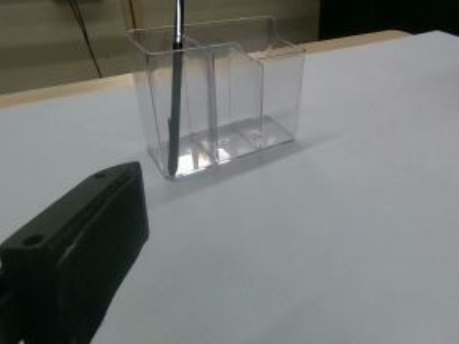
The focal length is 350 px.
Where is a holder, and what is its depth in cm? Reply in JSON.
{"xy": [242, 64], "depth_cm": 25.3}
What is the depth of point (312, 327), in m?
0.18
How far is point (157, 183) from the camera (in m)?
0.27
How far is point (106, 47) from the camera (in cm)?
138.0
